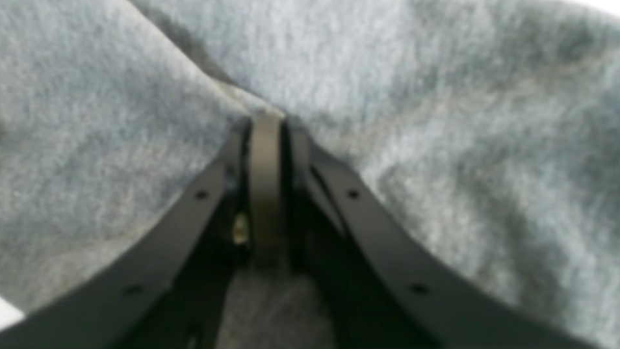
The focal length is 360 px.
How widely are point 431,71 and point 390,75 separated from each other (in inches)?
0.47

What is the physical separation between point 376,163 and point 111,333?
0.253ft

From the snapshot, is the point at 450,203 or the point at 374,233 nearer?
the point at 374,233

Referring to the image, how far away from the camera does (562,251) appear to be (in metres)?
0.098

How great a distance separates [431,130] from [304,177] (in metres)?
0.042

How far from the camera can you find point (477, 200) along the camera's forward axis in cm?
10.3

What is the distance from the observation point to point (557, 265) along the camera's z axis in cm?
9.8

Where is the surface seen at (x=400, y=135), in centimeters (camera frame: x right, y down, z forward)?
(2.6, -1.1, 10.5)

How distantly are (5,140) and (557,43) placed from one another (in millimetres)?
190

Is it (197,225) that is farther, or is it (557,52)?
(557,52)

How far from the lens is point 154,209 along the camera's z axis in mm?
110

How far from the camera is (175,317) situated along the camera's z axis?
0.061m

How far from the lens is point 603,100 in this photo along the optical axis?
0.100 meters

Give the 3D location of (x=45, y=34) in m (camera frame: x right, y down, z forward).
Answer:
(-0.089, -0.047, 0.111)

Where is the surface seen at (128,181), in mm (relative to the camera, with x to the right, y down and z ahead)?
(-59, 2, 111)

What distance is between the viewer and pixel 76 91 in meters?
0.111

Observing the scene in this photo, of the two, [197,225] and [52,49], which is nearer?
[197,225]

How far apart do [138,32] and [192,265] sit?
0.267 feet

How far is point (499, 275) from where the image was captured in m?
0.100

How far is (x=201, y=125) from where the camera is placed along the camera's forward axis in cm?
10.8
